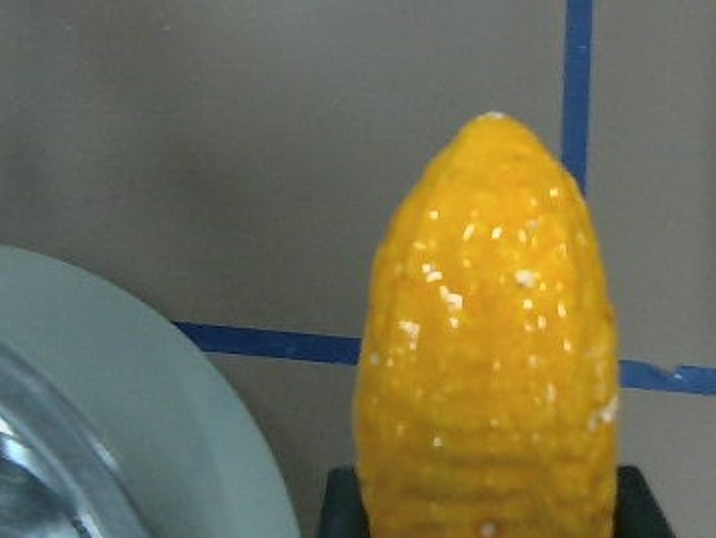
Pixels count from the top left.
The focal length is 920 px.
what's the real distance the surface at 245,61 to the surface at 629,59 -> roughly 14.5 cm
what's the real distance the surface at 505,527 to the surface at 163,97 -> roughly 26.5 cm
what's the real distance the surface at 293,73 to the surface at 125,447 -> roughly 16.9 cm
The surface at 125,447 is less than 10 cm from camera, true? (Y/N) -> N
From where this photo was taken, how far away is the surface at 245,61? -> roughly 35.0 cm
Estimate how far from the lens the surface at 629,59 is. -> roughly 33.4 cm
